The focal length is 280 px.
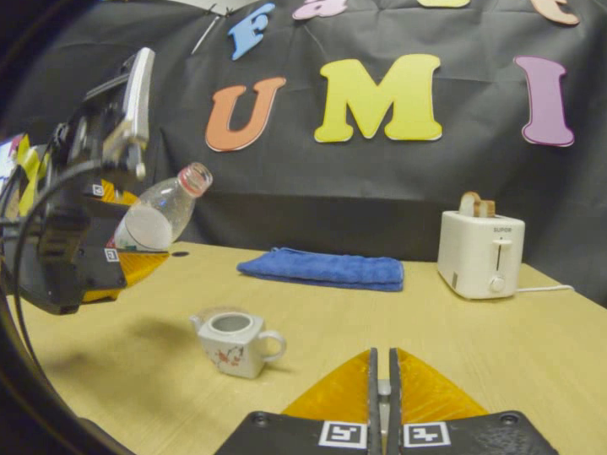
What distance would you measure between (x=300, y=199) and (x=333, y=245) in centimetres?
17.0

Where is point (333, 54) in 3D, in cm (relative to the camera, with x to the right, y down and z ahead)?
(4.2, -62.5, 70.2)

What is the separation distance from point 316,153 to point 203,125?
1.708ft

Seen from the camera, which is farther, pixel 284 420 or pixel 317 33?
pixel 317 33

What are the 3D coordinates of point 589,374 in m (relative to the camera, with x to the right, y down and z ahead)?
(0.286, 0.193, 0.119)

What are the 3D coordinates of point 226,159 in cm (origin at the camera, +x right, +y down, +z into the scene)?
(-27.2, -25.3, 86.7)

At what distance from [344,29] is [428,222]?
30.75 inches

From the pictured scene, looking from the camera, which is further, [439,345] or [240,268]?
[240,268]

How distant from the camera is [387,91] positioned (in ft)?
2.052

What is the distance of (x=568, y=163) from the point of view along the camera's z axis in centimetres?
40.8

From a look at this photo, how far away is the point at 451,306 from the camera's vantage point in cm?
38.6

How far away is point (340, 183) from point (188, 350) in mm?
573

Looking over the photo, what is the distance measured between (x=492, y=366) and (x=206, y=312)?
1.332 ft

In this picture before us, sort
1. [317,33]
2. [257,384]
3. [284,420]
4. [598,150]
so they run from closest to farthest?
1. [284,420]
2. [257,384]
3. [598,150]
4. [317,33]

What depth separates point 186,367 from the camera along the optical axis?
249mm

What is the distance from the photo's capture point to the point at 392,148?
2.097ft

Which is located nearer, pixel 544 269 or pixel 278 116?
pixel 544 269

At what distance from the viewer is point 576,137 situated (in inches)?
14.78

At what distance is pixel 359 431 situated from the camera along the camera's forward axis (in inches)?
2.47

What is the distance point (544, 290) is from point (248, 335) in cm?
55.8

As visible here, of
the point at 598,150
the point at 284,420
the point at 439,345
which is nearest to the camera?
the point at 284,420

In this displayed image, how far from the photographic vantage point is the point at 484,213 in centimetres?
44.5

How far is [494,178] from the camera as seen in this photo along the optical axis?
522mm
